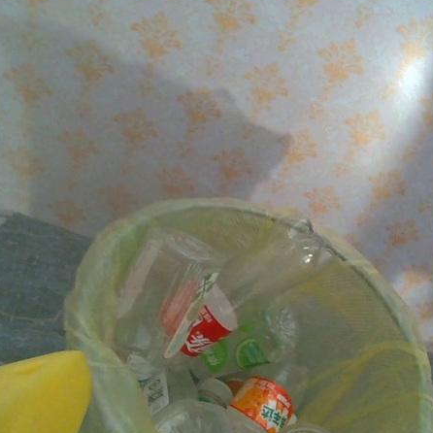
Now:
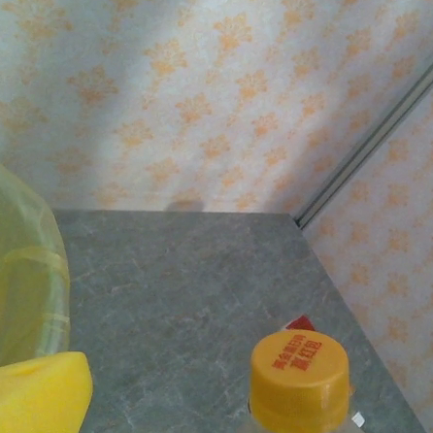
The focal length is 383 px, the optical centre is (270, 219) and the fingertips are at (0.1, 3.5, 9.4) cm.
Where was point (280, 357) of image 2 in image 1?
out of view
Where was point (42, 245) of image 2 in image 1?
[413, 343]
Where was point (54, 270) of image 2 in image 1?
[423, 364]
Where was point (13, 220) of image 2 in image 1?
[389, 321]
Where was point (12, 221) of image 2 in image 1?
[390, 322]
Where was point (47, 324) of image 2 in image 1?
[423, 401]
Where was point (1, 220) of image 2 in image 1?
[378, 319]
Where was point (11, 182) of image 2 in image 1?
[392, 294]
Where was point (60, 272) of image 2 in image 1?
[427, 366]
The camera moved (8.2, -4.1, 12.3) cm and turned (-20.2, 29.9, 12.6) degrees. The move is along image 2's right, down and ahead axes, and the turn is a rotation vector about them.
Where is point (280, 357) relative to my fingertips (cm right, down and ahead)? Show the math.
Match in image 1: out of view, so can't triangulate
Depth ≈ 9.6 cm
Right of the camera = (x − centre x) × depth / focal length = (280 − 270) × 9.6 / 383 = 0.3 cm
Down from the camera = (y − centre y) × depth / focal length = (357 − 219) × 9.6 / 383 = 3.5 cm
Offset = (right, down, depth) − fingertips = (0.3, 3.5, 9.6) − (0.1, 3.5, 9.4) = (0.2, 0.0, 0.2) cm
Between the fingers? yes
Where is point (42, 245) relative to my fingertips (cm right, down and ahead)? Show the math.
Match in image 1: (413, 343)
Lens distortion: small
With the camera's turn undone = (413, 343) rotated by (20.2, -29.9, -12.6) degrees = (211, 190)
Disparity in x = 211 − 42 = 169 px
Pixels from centre = 211 − 270 = -59 px
Depth = (focal length × move right − pixels from centre × move ahead) / disparity = (383 × 8.2 − (-59) × 12.3) / 169 = (3140.6 − (-725.7)) / 169 = 3866.3 / 169 = 22.9 cm
Right of the camera ≈ -13.8 cm
Down from the camera ≈ 1.6 cm
Offset = (right, down, depth) − fingertips = (-13.8, 1.6, 22.9) − (0.1, 3.5, 9.4) = (-13.9, -1.9, 13.5) cm
Between the fingers? no
